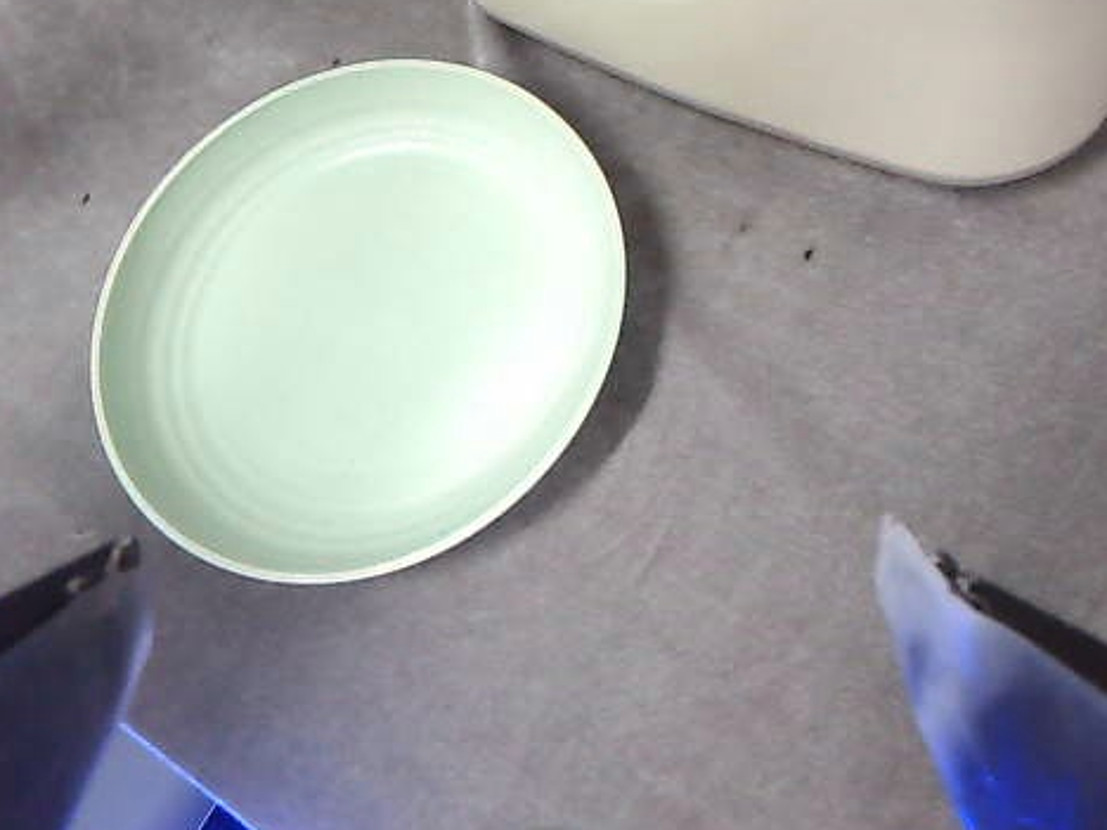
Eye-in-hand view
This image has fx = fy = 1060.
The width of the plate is 19.7 centimetres.
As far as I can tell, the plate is 39.0 centimetres from the camera.
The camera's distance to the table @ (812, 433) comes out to 34.2 centimetres.
